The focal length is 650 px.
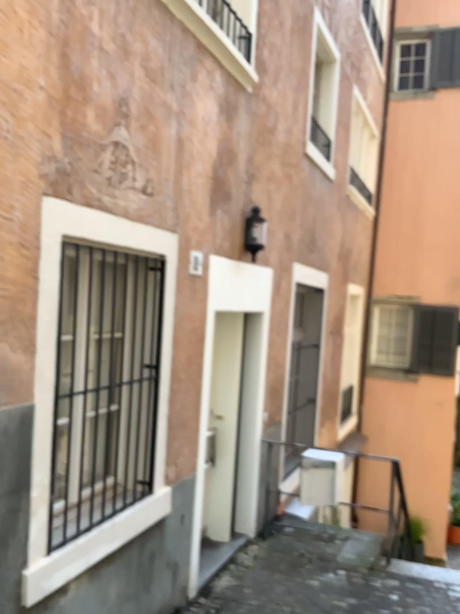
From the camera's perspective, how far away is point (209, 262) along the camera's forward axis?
15.0 ft

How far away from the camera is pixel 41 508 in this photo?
279cm

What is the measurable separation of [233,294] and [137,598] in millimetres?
2271

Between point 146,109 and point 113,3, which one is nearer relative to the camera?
point 113,3

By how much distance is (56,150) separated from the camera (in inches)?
110

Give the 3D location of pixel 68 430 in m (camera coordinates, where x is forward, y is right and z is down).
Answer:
(3.45, -0.87, 0.66)

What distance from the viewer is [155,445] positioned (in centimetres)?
389

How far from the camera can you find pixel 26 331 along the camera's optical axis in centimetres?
268

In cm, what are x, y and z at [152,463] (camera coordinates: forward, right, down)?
(390, -47, 95)

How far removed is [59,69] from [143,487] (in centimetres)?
237

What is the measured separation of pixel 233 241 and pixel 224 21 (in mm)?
1515

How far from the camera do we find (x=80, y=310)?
3563mm

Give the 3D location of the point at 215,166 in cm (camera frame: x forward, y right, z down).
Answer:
(451, -10, -97)

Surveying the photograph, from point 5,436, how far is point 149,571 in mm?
1749

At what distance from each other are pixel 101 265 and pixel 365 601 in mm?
3028

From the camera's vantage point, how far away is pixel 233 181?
4816mm

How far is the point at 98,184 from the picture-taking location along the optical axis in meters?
3.12

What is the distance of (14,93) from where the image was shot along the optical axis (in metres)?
2.52

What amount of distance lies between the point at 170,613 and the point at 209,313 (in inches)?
80.5
